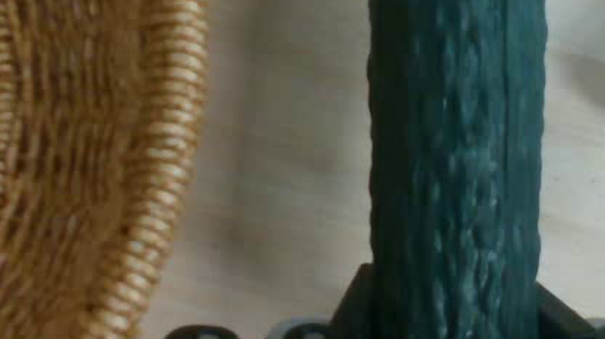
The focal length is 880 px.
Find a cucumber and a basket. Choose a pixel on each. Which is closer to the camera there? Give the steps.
Cucumber: pixel (459, 89), depth ≈ 14.4 cm
Basket: pixel (0, 177), depth ≈ 22.3 cm
Depths: 14.4 < 22.3
Closer to the camera: cucumber
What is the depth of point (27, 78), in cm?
22.5
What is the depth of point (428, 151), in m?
0.145
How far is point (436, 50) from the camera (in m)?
0.146
